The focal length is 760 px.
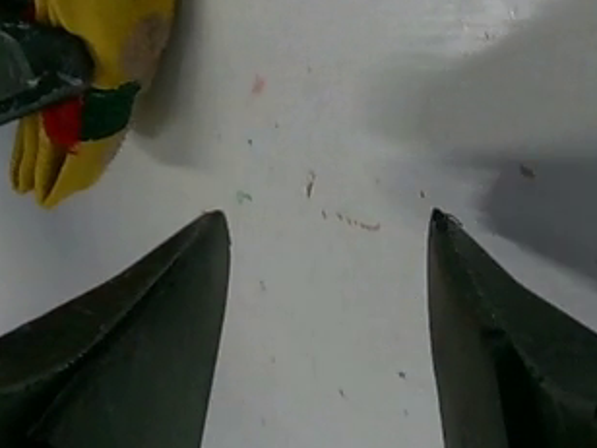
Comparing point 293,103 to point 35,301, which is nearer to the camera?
point 293,103

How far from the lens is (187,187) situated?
0.758 feet

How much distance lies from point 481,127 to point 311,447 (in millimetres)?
147

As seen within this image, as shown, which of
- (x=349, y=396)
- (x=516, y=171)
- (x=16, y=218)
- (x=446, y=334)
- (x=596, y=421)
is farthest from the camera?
(x=16, y=218)

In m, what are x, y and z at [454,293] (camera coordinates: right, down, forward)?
(0.021, 0.009, 0.105)

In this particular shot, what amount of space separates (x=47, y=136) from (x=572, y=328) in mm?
148

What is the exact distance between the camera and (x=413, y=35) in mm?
140

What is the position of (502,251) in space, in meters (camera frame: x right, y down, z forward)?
(0.041, 0.005, 0.151)

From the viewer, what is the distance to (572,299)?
0.472 ft

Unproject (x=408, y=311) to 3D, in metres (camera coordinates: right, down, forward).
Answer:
(0.026, 0.020, 0.182)

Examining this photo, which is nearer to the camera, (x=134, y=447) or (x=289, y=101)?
(x=134, y=447)

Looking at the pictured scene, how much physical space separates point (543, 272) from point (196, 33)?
10.3 cm

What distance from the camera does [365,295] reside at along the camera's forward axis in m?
0.19

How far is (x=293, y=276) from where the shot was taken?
0.693 feet

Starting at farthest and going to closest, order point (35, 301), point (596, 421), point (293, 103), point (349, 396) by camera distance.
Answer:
1. point (35, 301)
2. point (349, 396)
3. point (293, 103)
4. point (596, 421)

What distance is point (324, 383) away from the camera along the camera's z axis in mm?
227

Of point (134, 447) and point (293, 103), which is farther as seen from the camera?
point (293, 103)

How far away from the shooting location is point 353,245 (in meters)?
0.18

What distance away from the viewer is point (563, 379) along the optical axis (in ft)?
0.23

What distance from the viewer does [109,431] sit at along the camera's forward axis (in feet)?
0.28

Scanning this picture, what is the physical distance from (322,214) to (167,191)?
0.07 meters

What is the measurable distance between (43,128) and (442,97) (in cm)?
10.7
